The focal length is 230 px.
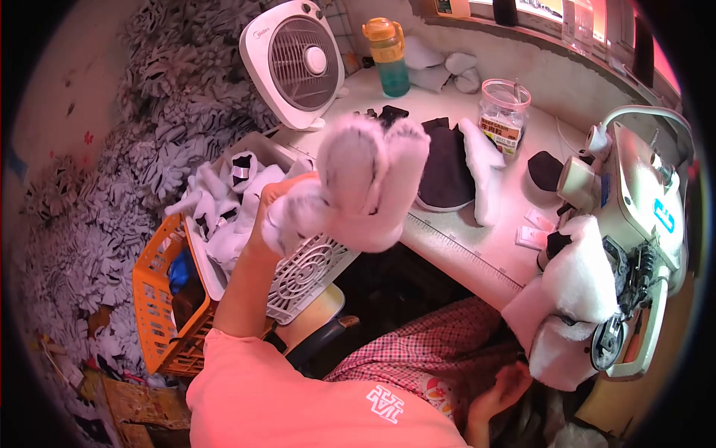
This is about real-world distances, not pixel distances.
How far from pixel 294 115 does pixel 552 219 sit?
618mm

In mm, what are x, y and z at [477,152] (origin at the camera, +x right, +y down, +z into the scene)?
(199, -108, 319)

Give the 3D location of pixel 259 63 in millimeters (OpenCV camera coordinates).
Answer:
(-204, -335, 378)

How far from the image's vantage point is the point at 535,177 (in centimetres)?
31.2

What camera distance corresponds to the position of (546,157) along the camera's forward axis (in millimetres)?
322

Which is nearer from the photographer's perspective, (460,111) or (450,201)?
(450,201)

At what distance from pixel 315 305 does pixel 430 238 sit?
0.390 m

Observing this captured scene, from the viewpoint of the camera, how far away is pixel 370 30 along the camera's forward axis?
0.412 meters

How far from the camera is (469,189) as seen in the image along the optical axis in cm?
33.6

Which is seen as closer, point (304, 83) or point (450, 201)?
point (450, 201)

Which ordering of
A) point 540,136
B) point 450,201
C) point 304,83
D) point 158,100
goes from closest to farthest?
point 450,201 < point 540,136 < point 304,83 < point 158,100

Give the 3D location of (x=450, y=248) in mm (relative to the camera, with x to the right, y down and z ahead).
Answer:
(155, 48, 344)

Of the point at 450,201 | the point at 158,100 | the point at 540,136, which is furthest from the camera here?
the point at 158,100

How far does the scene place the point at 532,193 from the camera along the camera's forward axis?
1.095 ft

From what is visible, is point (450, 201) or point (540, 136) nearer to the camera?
point (450, 201)

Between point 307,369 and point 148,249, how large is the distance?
86.3 centimetres

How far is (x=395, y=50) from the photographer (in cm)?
45.0

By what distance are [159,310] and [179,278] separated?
15.4 centimetres

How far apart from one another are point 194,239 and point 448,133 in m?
0.623

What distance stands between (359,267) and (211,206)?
80.4cm

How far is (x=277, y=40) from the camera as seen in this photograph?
0.387 metres

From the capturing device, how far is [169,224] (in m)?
0.599

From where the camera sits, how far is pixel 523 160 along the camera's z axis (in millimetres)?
372
